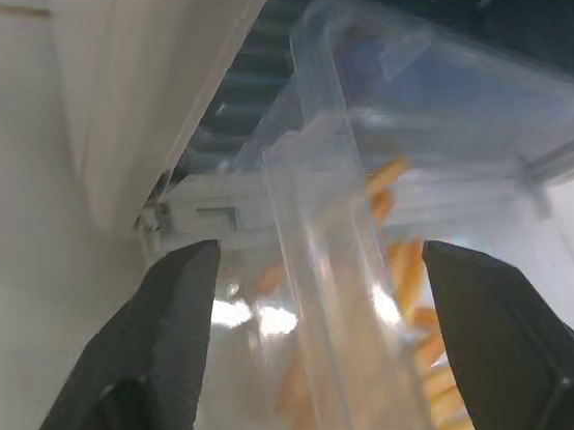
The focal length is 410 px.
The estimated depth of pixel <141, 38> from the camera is 0.083 meters.
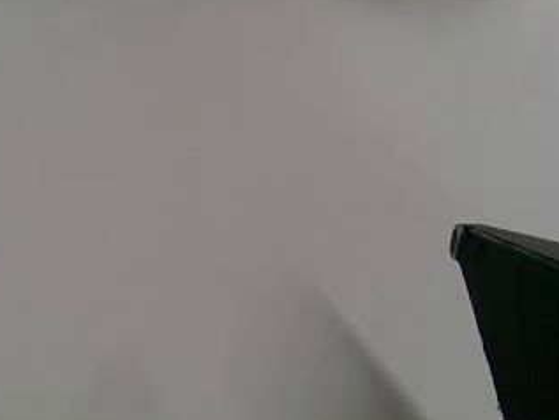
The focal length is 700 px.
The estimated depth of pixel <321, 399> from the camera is 0.123 meters.
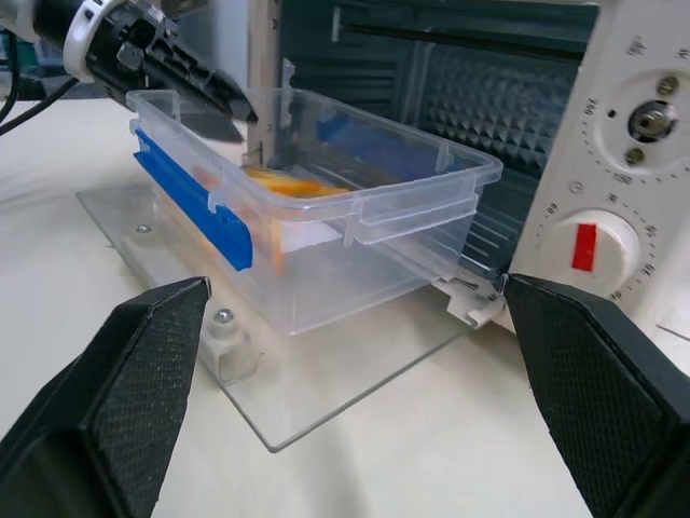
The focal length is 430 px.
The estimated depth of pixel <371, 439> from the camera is 0.191 meters.
